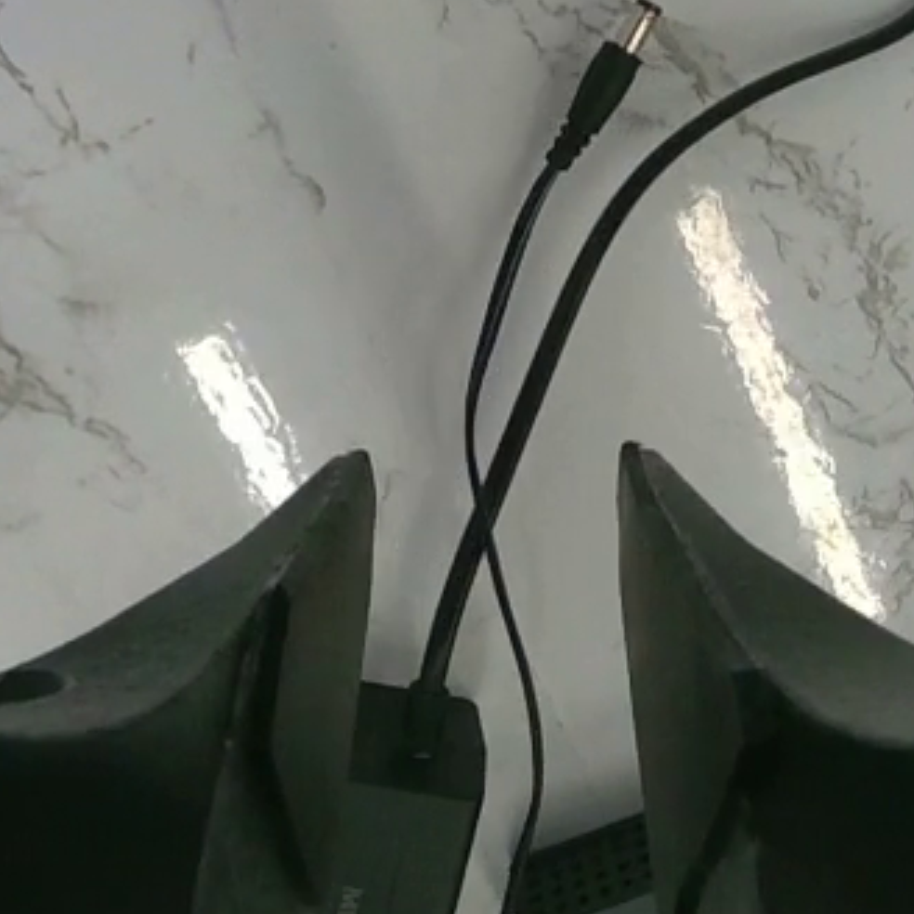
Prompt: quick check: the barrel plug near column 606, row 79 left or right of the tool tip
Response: right

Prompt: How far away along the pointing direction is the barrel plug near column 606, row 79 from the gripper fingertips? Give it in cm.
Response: 8.5 cm

